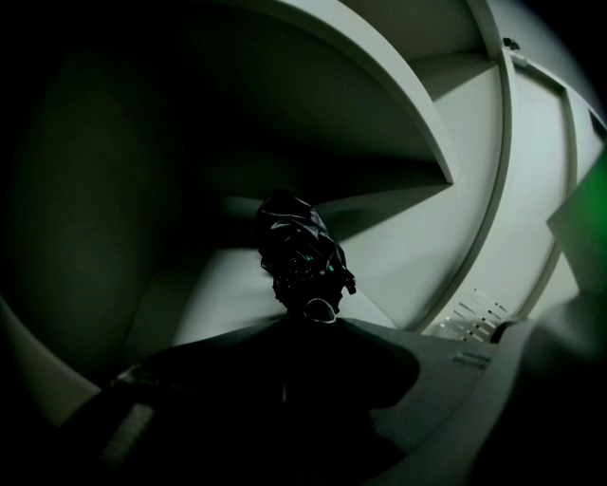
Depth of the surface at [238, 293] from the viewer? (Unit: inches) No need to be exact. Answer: 7 in
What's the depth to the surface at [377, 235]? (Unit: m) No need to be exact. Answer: 0.21 m
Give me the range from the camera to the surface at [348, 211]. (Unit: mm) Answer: 265 mm
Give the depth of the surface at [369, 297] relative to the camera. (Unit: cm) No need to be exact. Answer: 21 cm
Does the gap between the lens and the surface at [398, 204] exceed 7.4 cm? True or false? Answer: True
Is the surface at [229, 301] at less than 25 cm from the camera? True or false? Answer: True
